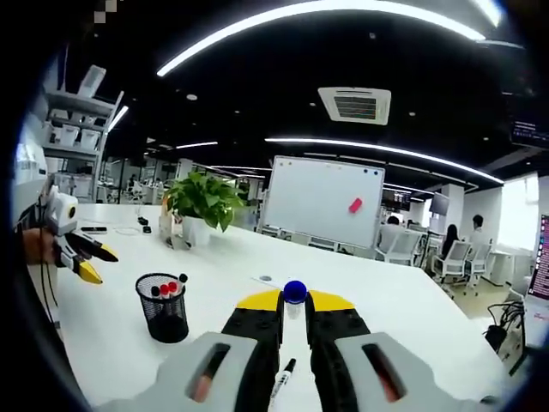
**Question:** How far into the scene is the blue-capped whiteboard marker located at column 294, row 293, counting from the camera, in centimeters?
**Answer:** 10.7 cm

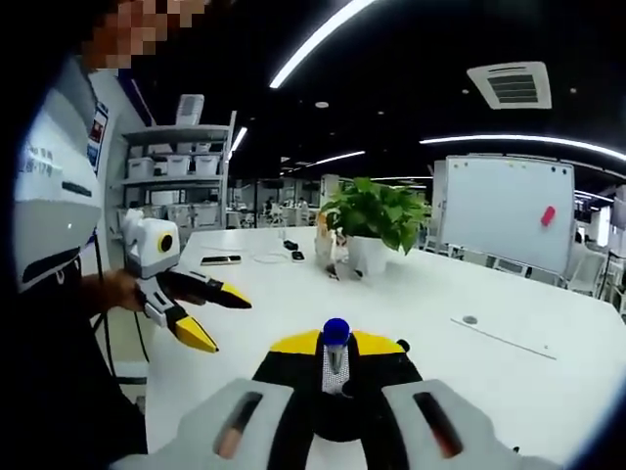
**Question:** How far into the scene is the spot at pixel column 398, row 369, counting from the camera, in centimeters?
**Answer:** 6.5 cm

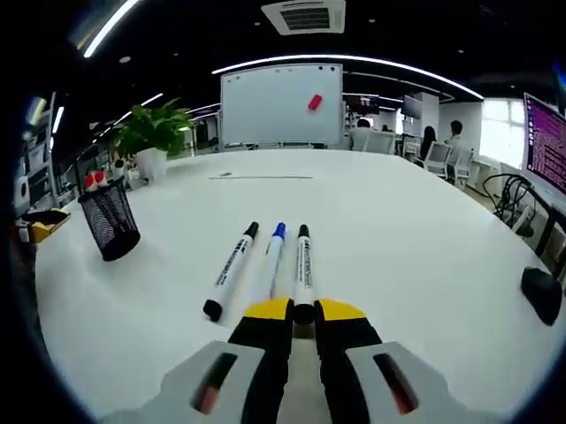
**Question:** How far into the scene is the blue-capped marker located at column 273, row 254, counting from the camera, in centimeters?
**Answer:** 17.1 cm

